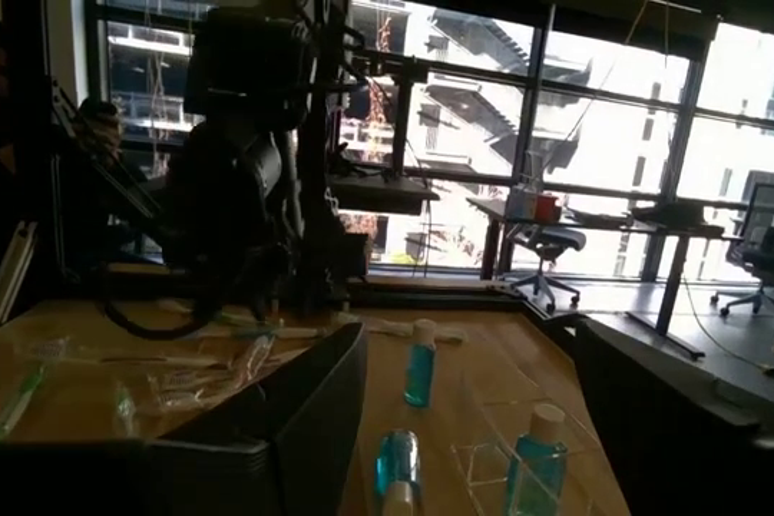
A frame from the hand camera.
Q1. Which way does the small blue bottle at column 417, row 393 slide in the picture if it's pulled away from the white cap at column 548, row 417, right or left?
A1. left

Q2. If someone behind the camera can't find the small blue bottle at column 417, row 393, should I say check to the right or left of the white cap at column 548, row 417?
A2. left

